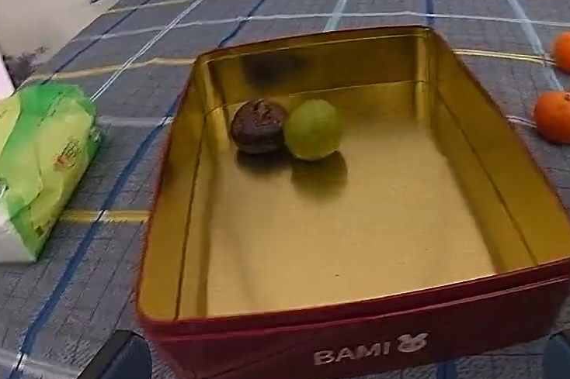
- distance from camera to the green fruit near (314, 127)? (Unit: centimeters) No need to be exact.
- 28 centimeters
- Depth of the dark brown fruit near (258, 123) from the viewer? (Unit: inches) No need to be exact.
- 12 inches
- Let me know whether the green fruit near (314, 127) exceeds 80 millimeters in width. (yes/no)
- No
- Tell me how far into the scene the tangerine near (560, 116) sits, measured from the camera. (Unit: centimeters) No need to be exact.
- 29 centimeters
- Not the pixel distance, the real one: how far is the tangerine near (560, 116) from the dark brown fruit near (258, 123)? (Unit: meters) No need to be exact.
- 0.19 meters
